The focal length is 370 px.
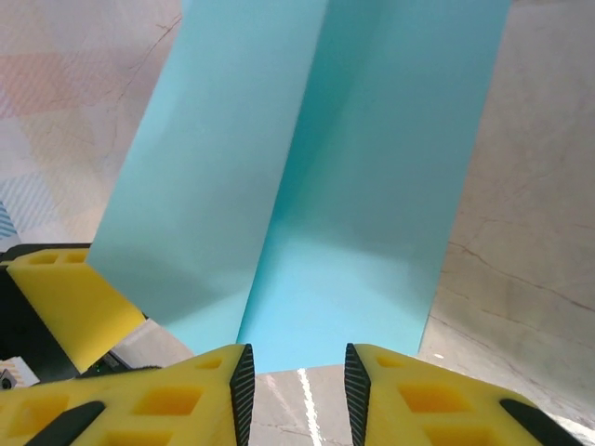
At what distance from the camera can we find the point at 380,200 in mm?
97

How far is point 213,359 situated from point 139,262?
2.31 inches

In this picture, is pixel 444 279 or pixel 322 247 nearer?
pixel 444 279

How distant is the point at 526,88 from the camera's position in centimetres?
6.7

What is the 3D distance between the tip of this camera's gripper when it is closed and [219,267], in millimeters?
42

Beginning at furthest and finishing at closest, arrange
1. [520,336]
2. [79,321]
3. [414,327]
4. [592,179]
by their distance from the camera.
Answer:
[79,321], [414,327], [520,336], [592,179]

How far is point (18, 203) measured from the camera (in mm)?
446

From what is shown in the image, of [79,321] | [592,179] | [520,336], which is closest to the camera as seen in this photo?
[592,179]

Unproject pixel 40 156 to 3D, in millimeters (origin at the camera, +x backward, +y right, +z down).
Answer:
(-299, -209, -56)

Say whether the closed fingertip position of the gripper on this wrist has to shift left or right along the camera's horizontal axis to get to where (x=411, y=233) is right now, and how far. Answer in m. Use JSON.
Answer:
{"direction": "right", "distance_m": 0.029}

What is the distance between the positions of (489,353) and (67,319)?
0.470 feet

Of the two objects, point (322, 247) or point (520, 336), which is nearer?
point (520, 336)

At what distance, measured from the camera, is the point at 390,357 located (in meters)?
0.079

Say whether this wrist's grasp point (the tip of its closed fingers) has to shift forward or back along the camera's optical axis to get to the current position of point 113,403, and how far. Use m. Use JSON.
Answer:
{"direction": "back", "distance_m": 0.031}

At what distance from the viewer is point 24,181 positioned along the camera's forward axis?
0.376 metres

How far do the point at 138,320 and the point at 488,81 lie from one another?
5.92 inches

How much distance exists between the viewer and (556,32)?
6.1cm

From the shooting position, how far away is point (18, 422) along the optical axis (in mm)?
67

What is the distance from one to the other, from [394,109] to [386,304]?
0.057m

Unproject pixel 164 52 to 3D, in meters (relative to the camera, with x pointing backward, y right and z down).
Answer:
(-0.135, -0.048, -0.064)

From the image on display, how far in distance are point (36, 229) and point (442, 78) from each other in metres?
0.493

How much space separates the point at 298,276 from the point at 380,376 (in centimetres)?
6.4

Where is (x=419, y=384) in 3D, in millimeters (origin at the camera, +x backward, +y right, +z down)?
(-68, 24, 30)

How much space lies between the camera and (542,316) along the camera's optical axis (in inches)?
3.18

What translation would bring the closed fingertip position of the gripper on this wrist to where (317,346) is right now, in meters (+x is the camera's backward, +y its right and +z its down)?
(-0.048, 0.008, 0.012)

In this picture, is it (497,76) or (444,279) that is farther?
(444,279)

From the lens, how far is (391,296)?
0.353 feet
